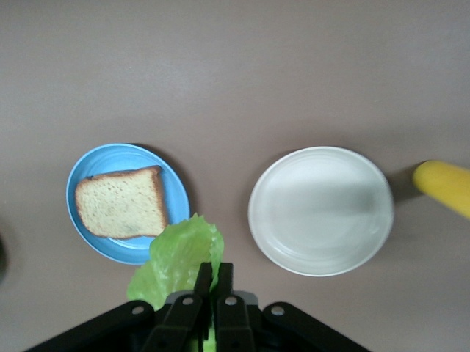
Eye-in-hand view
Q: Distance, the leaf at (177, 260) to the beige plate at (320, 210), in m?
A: around 0.314 meters
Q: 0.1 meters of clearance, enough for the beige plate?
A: no
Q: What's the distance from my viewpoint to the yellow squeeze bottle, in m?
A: around 0.328 meters
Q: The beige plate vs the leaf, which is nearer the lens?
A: the leaf
